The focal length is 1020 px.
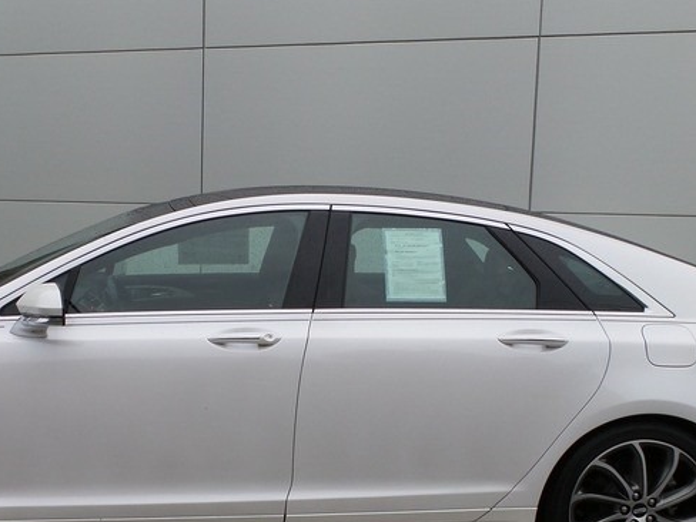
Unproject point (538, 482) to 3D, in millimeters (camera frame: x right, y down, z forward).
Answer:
(752, 884, 4069)

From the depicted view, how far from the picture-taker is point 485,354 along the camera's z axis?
4003mm

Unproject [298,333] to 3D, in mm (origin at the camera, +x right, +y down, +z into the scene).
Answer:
(-194, 283, 3946)

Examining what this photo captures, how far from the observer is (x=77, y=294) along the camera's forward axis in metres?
3.96

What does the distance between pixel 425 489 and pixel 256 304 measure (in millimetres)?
998

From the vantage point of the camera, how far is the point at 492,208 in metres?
4.35

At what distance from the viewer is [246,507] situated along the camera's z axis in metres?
3.92

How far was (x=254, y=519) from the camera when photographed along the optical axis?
3.94 meters

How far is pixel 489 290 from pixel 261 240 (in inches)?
37.2

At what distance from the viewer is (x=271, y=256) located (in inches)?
163

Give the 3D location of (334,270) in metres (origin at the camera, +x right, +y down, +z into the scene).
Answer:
(-0.06, 0.04, 4.10)

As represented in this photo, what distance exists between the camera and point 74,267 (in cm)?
396

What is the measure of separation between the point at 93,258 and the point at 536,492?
200cm

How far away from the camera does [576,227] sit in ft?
14.4

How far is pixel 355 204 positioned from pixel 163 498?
1.43 metres

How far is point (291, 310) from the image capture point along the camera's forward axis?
4.02 m

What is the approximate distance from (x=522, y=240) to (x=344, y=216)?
735mm
